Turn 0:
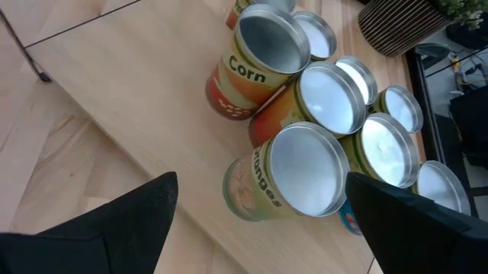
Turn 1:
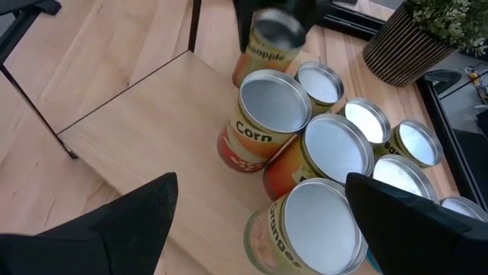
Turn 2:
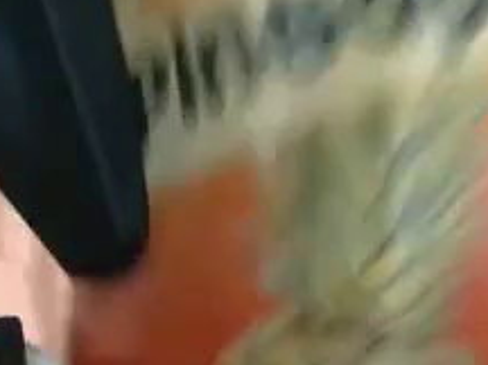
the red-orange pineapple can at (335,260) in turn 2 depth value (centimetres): 8.3
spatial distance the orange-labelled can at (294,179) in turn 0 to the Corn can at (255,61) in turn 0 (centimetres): 9.4
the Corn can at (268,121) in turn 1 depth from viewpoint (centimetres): 20.7
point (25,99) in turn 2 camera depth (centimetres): 9.0
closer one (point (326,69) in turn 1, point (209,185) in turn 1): point (209,185) in turn 1
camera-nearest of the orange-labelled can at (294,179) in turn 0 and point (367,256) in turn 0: orange-labelled can at (294,179) in turn 0
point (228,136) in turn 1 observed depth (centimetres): 25.7
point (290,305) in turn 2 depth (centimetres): 8.3
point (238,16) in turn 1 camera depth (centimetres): 28.8
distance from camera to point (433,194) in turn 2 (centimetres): 8.2
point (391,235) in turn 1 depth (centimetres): 7.9
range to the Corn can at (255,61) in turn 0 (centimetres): 19.1
